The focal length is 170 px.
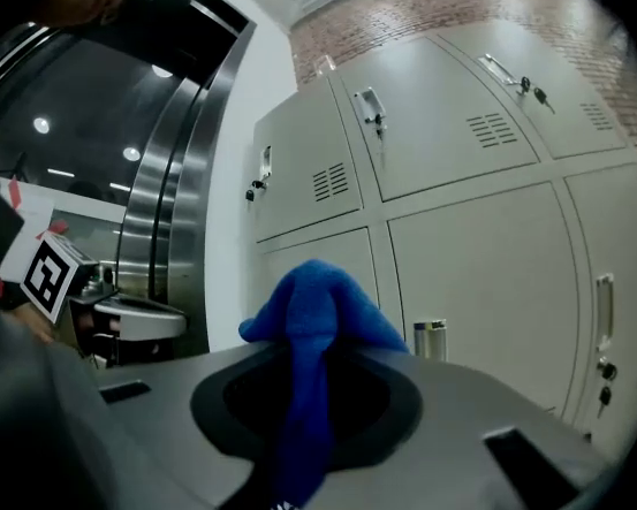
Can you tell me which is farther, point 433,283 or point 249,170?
point 249,170

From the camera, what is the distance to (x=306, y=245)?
32.0 centimetres

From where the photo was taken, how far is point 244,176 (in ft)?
1.54

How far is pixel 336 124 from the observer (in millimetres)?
317

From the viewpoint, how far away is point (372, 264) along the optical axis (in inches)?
10.05

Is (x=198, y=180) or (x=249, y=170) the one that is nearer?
(x=198, y=180)

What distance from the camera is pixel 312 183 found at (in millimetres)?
330

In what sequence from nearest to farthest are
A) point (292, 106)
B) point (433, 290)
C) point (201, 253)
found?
point (433, 290), point (201, 253), point (292, 106)

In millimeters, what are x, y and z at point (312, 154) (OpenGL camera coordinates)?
(-11, 213, -340)

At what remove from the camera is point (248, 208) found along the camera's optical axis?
0.43m

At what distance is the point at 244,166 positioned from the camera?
47.8cm

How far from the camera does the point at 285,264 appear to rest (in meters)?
0.34

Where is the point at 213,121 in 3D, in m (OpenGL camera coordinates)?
(-0.295, 0.383, -0.374)

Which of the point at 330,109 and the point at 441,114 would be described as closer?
the point at 441,114

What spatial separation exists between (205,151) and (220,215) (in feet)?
0.57

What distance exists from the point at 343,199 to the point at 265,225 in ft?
0.64

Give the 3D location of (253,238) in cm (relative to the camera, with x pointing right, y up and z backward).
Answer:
(-15.6, 3.9, -40.4)

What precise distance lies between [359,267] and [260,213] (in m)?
0.27

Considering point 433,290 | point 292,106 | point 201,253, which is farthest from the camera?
point 292,106

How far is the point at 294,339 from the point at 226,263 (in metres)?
0.36

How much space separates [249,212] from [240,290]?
0.20 m

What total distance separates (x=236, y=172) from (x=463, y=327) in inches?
24.06

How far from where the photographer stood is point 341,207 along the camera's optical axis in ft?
0.96
